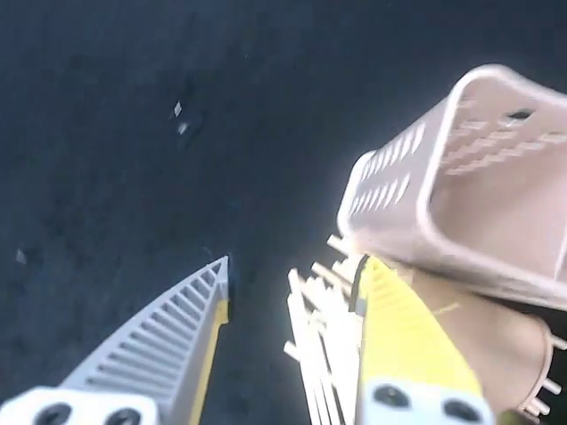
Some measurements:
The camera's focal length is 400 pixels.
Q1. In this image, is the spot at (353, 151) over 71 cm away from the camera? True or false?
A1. false

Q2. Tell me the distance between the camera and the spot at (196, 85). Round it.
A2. 30 cm

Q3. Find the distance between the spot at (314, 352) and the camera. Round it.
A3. 30 cm

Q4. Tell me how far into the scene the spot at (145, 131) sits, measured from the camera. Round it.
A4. 30 cm

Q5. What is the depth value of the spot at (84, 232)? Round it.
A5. 29 cm

